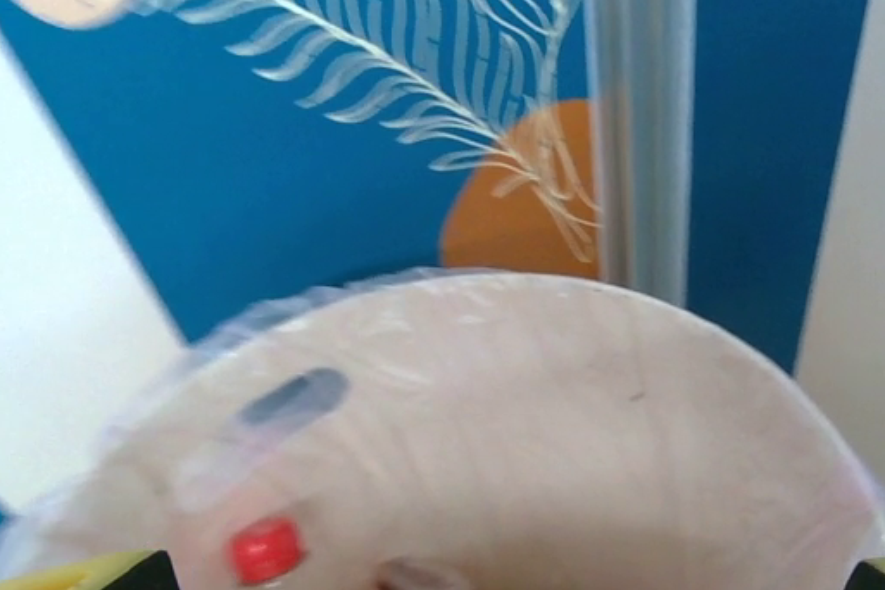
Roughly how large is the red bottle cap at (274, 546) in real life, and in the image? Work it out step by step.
Real span ≈ 2.9 cm
Endpoints: (231, 561), (298, 539)
Span in pixels = √((298 - 231)² + (561 - 539)²) = 71 px
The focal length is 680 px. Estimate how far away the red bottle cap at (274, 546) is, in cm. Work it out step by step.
Distance from the camera = focal length × real span / span in pixels = 680 × 2.9 / 71 = 27.8 cm
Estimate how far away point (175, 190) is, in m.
0.309
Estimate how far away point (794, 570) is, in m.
0.231
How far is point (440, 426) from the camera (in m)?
0.335
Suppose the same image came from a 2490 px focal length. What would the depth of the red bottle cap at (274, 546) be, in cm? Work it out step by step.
Distance from the camera = focal length × real span / span in pixels = 2490 × 2.9 / 71 = 101.7 cm
